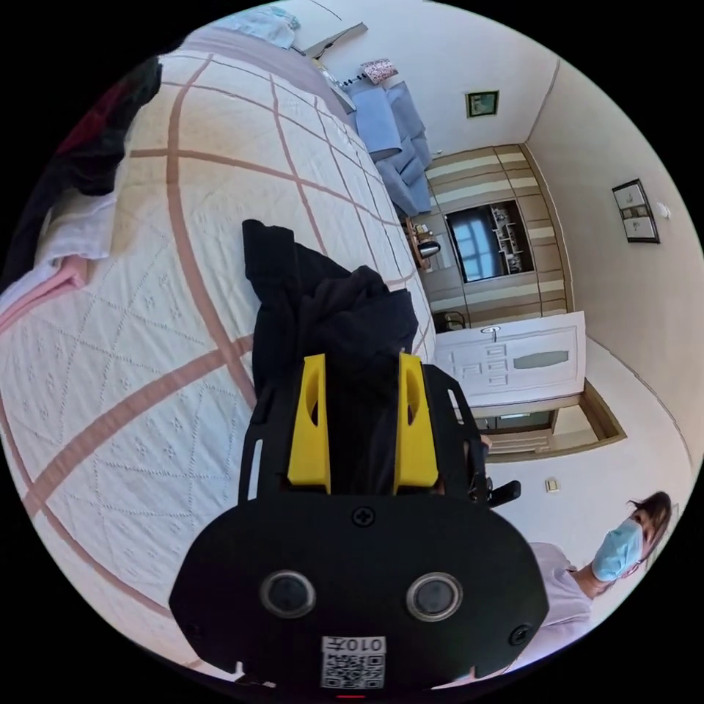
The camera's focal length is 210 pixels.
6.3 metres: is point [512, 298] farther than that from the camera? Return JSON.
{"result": false}
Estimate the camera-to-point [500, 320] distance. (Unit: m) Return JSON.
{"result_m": 3.11}
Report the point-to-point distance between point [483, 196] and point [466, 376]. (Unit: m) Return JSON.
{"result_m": 3.08}
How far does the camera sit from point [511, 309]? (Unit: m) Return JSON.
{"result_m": 2.96}
